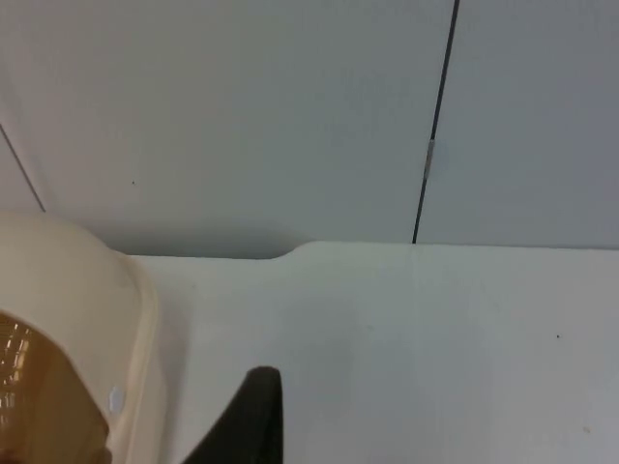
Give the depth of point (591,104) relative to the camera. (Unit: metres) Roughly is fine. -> 0.49 metres
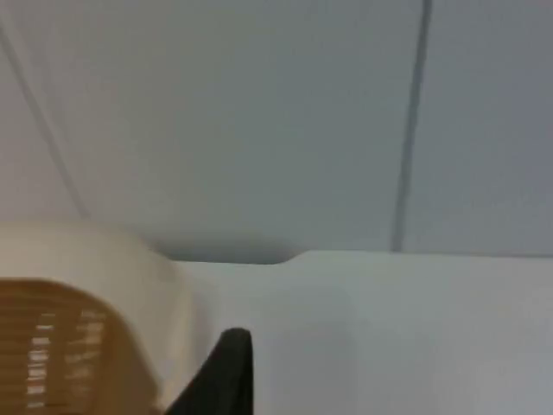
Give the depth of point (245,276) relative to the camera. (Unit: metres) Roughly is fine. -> 0.68 metres
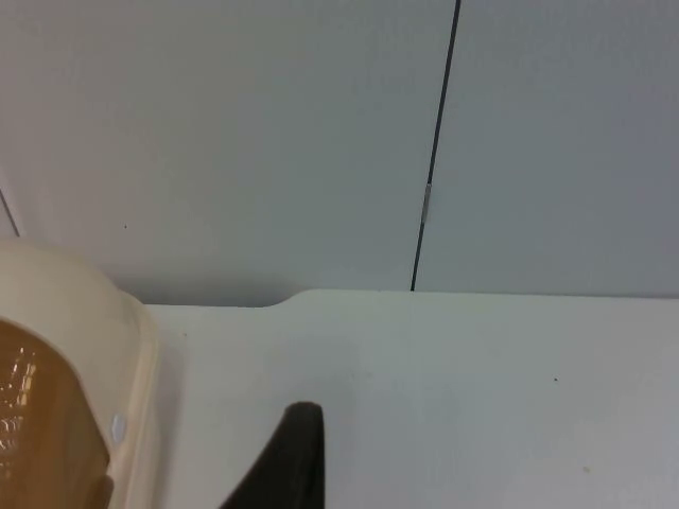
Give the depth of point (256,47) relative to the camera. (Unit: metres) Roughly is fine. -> 0.50 metres
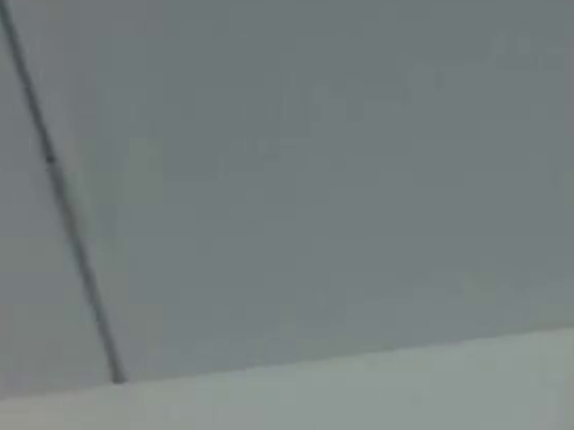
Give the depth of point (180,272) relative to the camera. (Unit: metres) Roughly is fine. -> 0.58 metres
